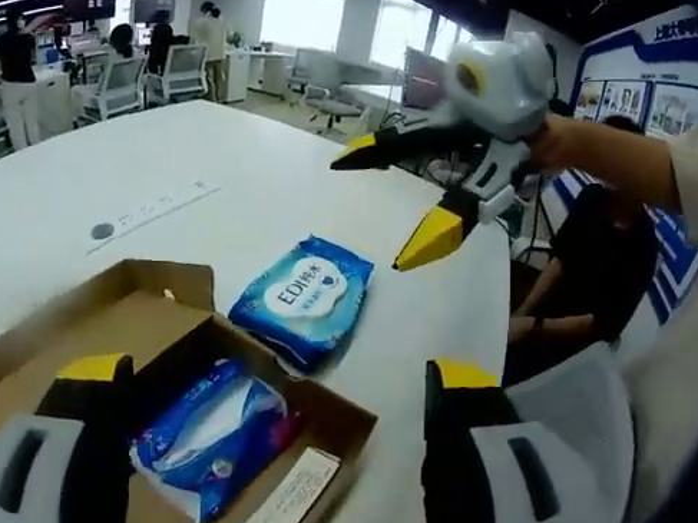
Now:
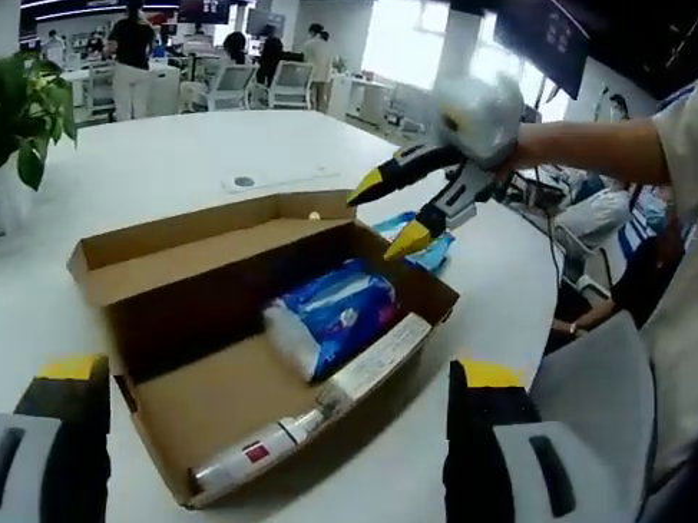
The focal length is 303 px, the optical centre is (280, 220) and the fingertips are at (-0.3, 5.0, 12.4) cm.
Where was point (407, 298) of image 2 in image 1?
[306, 406]
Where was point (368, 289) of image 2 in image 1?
[243, 424]
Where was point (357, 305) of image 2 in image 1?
[231, 452]
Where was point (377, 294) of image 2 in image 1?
[259, 423]
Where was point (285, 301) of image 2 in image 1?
[141, 453]
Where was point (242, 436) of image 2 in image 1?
out of view
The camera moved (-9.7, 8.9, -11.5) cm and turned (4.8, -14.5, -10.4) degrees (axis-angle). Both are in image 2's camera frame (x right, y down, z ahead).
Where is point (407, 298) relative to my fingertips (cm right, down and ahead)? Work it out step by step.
Same point in image 1: (306, 406)
Lens distortion: too large to triangulate
Estimated depth: about 30.4 cm
Right of the camera: about 14.0 cm
Down from the camera: about 8.6 cm
Offset = (right, down, depth) - fingertips = (14.0, 8.6, 30.4) - (-0.3, 5.0, 12.4) = (14.3, 3.6, 18.0) cm
Is that point where the fingertips would close? no
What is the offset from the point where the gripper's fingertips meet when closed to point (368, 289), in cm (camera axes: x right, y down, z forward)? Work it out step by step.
Same point in image 1: (243, 424)
Lens distortion: too large to triangulate
Estimated depth: about 28.7 cm
Right of the camera: about 8.8 cm
Down from the camera: about 6.9 cm
Offset = (right, down, depth) - fingertips = (8.8, 6.9, 28.7) - (-0.3, 5.0, 12.4) = (9.1, 1.9, 16.3) cm
Is that point where the fingertips would close? no
